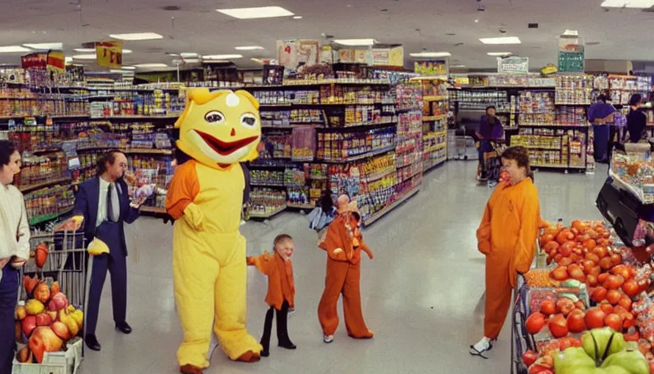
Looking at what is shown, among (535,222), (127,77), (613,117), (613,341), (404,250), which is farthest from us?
(127,77)

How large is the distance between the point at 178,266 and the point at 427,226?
5.60m

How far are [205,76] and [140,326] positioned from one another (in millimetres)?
7154

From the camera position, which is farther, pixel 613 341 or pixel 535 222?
pixel 535 222

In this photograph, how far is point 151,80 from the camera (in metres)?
20.3

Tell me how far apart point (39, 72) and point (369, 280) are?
653cm

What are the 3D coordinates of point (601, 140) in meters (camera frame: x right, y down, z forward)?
(7.00, -1.17, 16.28)

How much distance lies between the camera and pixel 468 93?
19.9 meters

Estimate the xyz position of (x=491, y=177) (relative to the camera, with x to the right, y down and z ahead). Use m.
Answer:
(3.47, -0.21, 13.45)

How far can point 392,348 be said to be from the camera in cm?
490

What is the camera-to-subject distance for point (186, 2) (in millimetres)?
10150

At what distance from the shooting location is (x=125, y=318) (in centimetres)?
544

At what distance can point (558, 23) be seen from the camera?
1310 centimetres

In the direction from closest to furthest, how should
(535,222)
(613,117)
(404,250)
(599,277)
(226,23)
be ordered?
1. (599,277)
2. (535,222)
3. (404,250)
4. (226,23)
5. (613,117)

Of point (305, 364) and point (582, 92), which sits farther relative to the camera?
point (582, 92)

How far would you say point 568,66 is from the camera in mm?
13606

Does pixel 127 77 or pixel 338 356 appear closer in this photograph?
pixel 338 356

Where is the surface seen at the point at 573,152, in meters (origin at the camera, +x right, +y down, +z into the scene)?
(5.83, -0.83, 15.08)

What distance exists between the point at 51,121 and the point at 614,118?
14.3 m

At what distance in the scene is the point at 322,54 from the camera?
9.75 metres

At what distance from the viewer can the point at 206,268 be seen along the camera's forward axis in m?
4.42

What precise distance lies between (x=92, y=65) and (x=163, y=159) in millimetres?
17457

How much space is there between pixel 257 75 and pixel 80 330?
65.1ft
